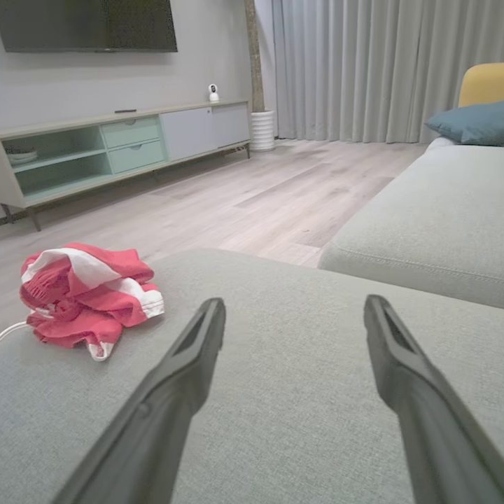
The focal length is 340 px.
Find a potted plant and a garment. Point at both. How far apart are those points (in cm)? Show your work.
Potted plant: at (262, 116), depth ≈ 333.5 cm
Garment: at (91, 296), depth ≈ 43.2 cm
Gap across the image ≈ 160.6 cm
Depth gap = 333.5 − 43.2 = 290.3 cm
Total distance = √(gap across the image² + depth gap²) = √(160.6² + 290.3²) = 331.8 cm
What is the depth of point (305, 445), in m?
0.270
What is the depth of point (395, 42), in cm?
317.6
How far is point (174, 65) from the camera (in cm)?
271.9
